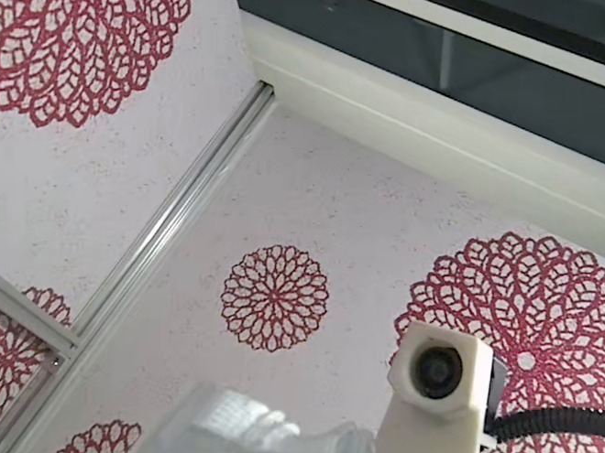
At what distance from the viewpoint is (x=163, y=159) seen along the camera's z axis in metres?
0.929

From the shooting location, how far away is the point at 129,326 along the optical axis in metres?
0.947

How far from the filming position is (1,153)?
69.2 cm

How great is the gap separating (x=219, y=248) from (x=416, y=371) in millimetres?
773

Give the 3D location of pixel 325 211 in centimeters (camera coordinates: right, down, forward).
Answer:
(3.7, -2.0, 98.5)

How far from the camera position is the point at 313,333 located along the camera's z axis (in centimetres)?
90.2

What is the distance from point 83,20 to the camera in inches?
27.91

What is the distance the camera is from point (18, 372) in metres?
0.869

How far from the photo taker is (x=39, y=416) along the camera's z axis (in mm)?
894

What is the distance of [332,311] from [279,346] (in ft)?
0.301

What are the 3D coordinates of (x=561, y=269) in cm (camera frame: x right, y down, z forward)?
(37.9, 6.1, 88.4)

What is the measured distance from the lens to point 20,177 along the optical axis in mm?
727

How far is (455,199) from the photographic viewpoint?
961 millimetres

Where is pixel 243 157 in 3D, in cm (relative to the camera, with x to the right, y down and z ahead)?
(-9.9, -10.6, 104.7)

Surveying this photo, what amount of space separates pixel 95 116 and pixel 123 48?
85mm
